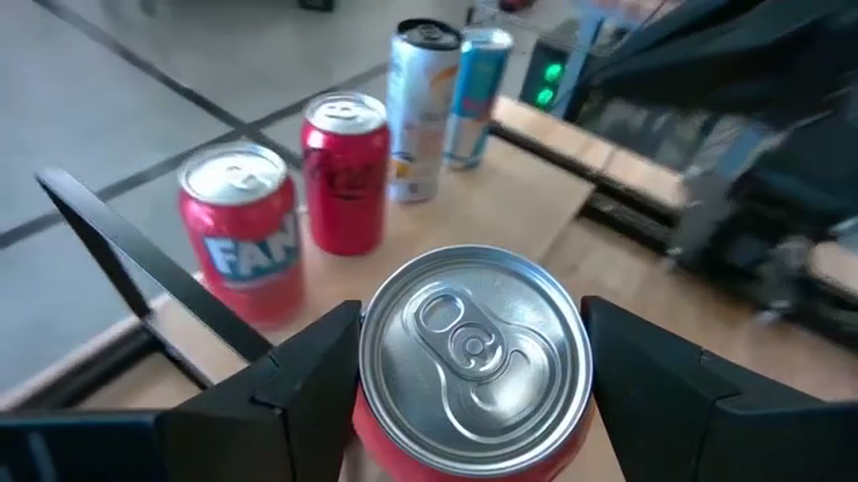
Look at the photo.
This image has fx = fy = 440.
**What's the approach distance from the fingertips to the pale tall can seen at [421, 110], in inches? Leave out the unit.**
10.4

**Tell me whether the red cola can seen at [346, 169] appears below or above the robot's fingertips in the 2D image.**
Above.

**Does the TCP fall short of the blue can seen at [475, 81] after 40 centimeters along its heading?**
No.

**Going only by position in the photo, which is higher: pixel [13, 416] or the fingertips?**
The fingertips.

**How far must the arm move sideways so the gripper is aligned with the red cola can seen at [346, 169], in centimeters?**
6.9 left

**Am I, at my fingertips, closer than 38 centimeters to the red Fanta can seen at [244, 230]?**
Yes.

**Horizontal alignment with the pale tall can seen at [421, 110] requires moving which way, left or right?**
left

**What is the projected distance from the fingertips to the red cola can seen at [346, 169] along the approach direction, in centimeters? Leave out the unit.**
20.1

